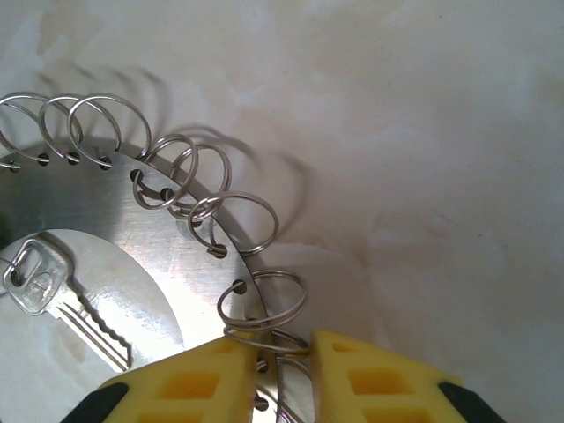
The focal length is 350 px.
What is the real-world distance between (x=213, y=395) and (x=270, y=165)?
6.0 cm

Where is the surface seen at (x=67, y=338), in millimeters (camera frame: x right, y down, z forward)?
(-72, 41, 115)

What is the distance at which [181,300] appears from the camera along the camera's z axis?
0.105m

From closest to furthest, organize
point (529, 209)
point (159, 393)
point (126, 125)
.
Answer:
point (159, 393) → point (529, 209) → point (126, 125)

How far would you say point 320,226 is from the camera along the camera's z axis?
96 millimetres

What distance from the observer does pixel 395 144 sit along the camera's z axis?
0.299ft

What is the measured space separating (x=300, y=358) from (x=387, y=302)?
0.095ft

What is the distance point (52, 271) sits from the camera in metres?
0.115

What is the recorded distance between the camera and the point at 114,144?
0.108 m

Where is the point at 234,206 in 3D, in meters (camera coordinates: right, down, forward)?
(-0.014, -0.003, 0.101)

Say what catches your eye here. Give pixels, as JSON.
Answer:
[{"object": "keyring", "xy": [263, 300]}]

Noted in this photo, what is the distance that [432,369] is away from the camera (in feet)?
0.223

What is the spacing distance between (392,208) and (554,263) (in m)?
0.041

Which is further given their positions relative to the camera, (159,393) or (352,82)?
(352,82)

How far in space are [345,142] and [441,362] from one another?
0.064 metres

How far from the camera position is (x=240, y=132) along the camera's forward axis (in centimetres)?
10.0

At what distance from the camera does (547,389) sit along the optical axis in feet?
0.282
